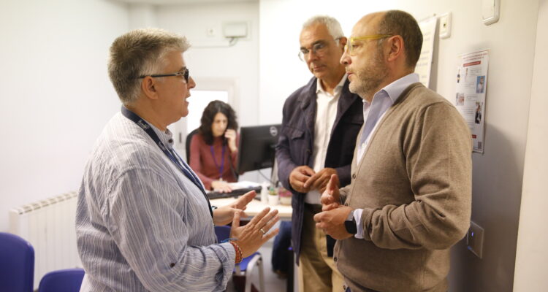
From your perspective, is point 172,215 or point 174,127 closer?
point 172,215

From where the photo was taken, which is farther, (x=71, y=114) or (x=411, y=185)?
(x=71, y=114)

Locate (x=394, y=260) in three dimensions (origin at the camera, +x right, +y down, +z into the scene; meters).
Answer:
(0.38, 0.36, 1.17)

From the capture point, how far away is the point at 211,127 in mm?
3354

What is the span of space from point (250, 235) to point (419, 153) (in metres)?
0.58

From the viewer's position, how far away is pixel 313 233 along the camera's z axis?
6.16 feet

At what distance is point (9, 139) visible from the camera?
111 inches

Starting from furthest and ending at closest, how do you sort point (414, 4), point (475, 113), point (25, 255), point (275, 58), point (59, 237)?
point (275, 58) → point (59, 237) → point (414, 4) → point (25, 255) → point (475, 113)

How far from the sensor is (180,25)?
4.62m

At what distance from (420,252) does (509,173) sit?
0.37m

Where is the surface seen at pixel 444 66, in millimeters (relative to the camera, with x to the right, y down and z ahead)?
(734, -341, 1593)

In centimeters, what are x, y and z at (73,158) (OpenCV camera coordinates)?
(-192, 12, 354)

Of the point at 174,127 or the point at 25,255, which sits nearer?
the point at 25,255

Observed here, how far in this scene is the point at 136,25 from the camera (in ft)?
14.7

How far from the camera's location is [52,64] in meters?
3.24

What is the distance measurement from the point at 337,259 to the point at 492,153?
652mm

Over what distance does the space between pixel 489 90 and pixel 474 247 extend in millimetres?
563

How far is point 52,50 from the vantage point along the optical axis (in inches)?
127

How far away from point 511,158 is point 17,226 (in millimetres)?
3095

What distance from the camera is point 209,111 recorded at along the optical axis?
3326 mm

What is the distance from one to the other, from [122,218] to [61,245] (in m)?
2.68

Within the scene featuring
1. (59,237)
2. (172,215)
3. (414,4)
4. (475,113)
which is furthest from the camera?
(59,237)

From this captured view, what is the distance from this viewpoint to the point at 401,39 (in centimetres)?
123
